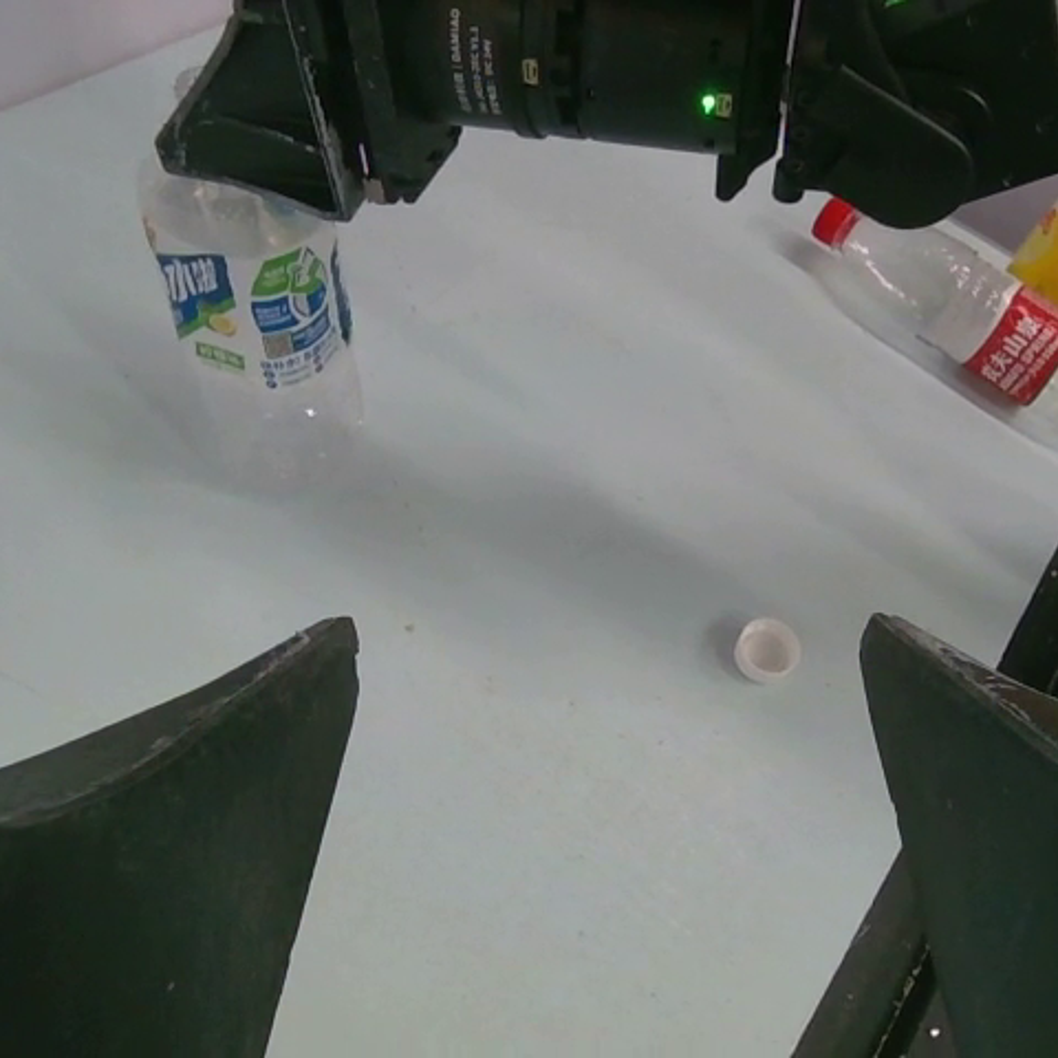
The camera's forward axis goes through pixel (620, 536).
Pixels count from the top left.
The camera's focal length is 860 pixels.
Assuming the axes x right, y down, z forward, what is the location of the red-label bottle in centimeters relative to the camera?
(23.2, -13.6, 54.1)
